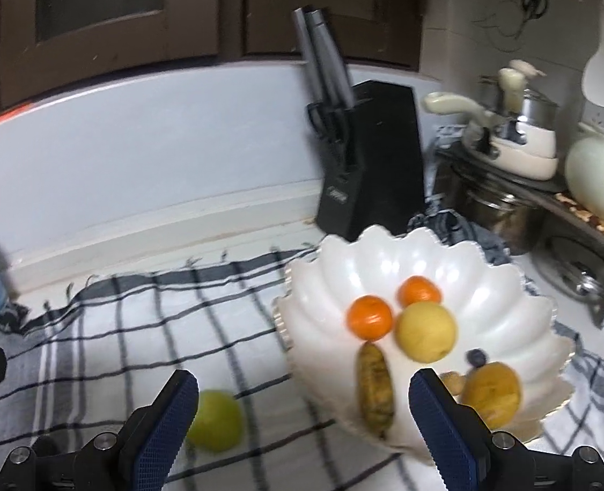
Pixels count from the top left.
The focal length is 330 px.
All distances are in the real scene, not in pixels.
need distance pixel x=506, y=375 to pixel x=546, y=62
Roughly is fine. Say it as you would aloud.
twenty-two inches
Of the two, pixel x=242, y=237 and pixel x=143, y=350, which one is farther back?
pixel x=242, y=237
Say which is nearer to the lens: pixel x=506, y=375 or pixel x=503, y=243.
pixel x=506, y=375
